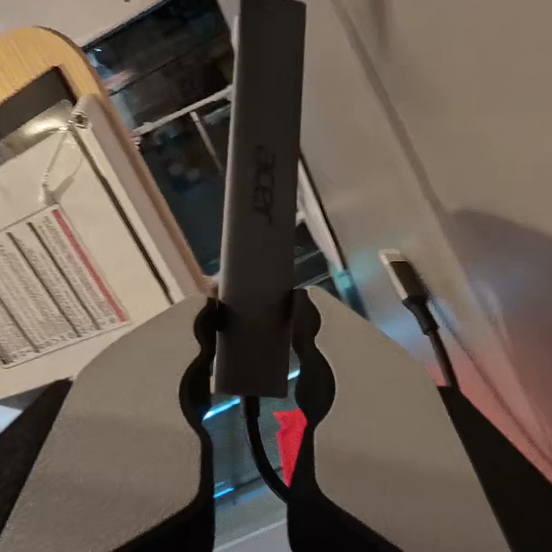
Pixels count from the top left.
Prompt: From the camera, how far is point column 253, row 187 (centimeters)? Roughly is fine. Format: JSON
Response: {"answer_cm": 13}

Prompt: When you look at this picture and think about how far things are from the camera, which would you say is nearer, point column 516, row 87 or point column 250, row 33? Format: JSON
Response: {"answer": "point column 516, row 87"}

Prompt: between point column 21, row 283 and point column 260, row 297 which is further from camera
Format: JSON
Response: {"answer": "point column 21, row 283"}

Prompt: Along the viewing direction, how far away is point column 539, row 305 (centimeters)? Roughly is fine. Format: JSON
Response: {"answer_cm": 12}

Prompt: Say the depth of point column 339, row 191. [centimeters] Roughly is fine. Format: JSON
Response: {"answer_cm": 32}

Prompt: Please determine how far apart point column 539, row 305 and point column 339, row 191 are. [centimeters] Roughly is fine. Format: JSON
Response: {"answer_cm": 21}

